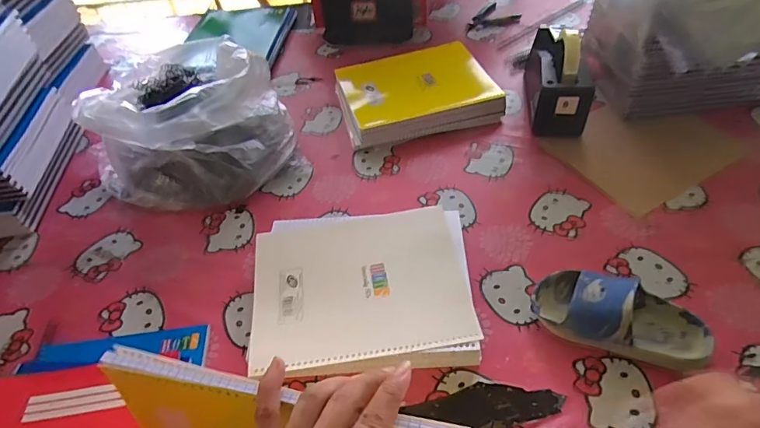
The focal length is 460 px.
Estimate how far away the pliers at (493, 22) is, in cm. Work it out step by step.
Edge pixels: (467, 24), (521, 14)
Real span across the line of sight ≈ 12.1 cm
Span in the image = √((521 - 467)² + (24 - 14)²) = 55 px
Depth = focal length × real span / span in the image = 460 × 12.1 / 55 = 101.2 cm
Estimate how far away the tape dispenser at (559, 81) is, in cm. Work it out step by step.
Edge pixels: (559, 26), (559, 137)
Real span across the line of sight ≈ 18.0 cm
Span in the image = 137 - 26 = 111 px
Depth = focal length × real span / span in the image = 460 × 18.0 / 111 = 74.6 cm
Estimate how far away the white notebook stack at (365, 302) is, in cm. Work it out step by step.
Edge pixels: (250, 332), (482, 332)
Real span across the line of sight ≈ 27.9 cm
Span in the image = 482 - 250 = 232 px
Depth = focal length × real span / span in the image = 460 × 27.9 / 232 = 55.3 cm
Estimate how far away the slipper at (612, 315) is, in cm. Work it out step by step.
Edge pixels: (533, 290), (714, 343)
Real span across the line of sight ≈ 20.2 cm
Span in the image = √((714 - 533)² + (343 - 290)²) = 189 px
Depth = focal length × real span / span in the image = 460 × 20.2 / 189 = 49.2 cm
